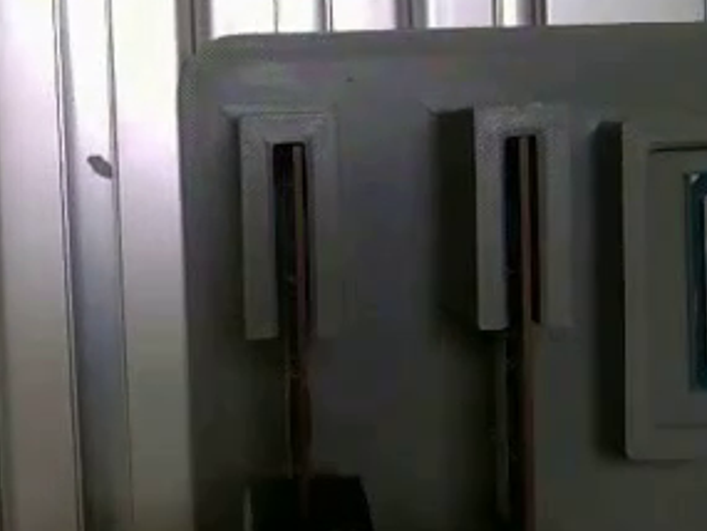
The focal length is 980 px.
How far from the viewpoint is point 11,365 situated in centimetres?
17.3

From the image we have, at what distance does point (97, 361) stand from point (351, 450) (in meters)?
0.048

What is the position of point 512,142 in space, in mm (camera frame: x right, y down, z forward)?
(24, -19, 156)

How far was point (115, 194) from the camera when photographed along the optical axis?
174 mm

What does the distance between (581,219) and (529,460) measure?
4.3 centimetres

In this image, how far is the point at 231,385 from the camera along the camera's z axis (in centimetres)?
17.6

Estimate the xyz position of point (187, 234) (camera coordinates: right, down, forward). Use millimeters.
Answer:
(-30, -6, 173)

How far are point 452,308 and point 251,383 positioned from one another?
3.8 cm

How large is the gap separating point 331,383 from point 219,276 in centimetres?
2.7

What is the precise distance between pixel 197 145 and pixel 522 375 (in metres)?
0.067

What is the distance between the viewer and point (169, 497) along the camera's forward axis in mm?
178

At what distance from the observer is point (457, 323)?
7.01 inches

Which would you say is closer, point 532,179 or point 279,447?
point 532,179

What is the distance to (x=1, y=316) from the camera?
172mm

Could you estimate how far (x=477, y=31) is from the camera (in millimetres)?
176

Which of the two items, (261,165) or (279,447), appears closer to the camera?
(261,165)

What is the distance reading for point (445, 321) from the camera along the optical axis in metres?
0.178

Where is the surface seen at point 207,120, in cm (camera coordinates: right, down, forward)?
(-2.6, -2.6, 17.0)

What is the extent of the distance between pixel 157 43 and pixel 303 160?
0.039 m

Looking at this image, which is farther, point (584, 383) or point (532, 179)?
point (584, 383)

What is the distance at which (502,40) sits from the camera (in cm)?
17.5
